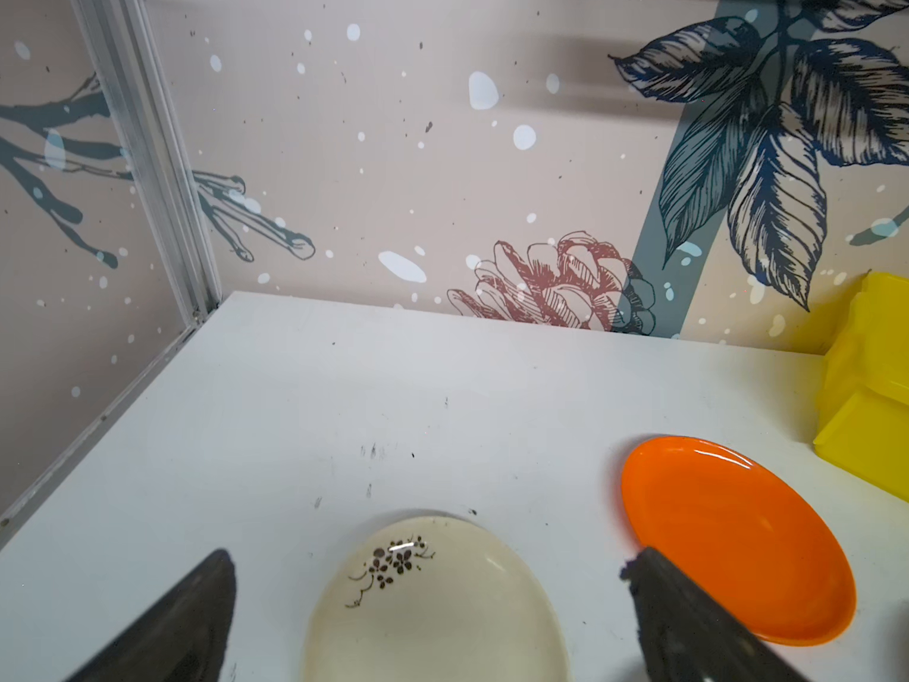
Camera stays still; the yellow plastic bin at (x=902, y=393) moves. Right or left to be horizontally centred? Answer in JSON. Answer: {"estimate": "left"}
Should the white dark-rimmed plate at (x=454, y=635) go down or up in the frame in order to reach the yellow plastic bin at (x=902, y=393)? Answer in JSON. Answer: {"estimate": "up"}
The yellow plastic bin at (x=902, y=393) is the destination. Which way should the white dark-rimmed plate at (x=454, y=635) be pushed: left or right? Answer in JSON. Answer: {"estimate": "right"}
